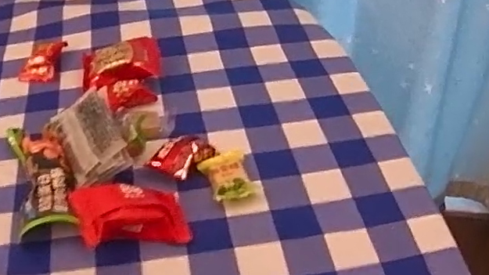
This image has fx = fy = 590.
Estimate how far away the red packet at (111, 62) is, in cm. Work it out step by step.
Physical size ≈ 6.4 cm
Endpoints: (83, 68), (160, 54)
Size in the image = sqrt((160 - 83)^2 + (68 - 54)^2) = 78 px
Depth = focal length * physical size / size in the image = 590 * 6.4 / 78 = 48.4 cm
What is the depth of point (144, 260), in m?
0.35
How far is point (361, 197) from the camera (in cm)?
36.9
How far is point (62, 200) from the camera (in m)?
0.37
